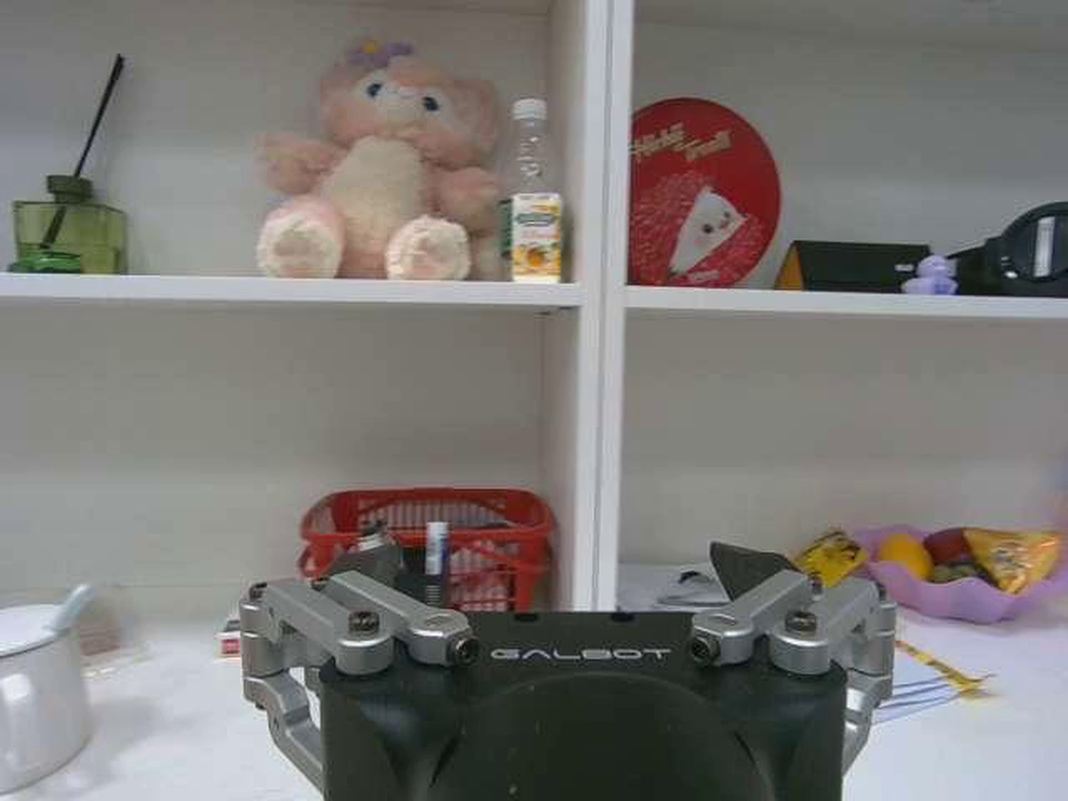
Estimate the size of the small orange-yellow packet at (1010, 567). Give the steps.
Actual span ≈ 6.5 cm
Edges: (1009, 591), (1013, 533)
Apparent span = √((1013 - 1009)² + (591 - 533)²) = 58 px
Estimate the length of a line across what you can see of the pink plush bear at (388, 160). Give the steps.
Actual span ≈ 21.8 cm
Edges: (260, 159), (477, 162)
Apparent span = √((477 - 260)² + (162 - 159)²) = 217 px
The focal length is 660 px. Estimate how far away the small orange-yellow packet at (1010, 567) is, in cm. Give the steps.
Distance from the camera = focal length · actual span / apparent span = 660 · 6.5 / 58 = 74.0 cm
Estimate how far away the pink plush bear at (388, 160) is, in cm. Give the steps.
Distance from the camera = focal length · actual span / apparent span = 660 · 21.8 / 217 = 66.3 cm
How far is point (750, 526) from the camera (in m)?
0.839
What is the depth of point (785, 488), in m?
0.839
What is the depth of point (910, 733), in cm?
50.0
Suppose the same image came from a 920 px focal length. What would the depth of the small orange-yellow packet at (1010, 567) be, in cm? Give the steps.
Distance from the camera = focal length · actual span / apparent span = 920 · 6.5 / 58 = 103.1 cm
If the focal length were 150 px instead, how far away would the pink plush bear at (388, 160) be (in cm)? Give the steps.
Distance from the camera = focal length · actual span / apparent span = 150 · 21.8 / 217 = 15.1 cm
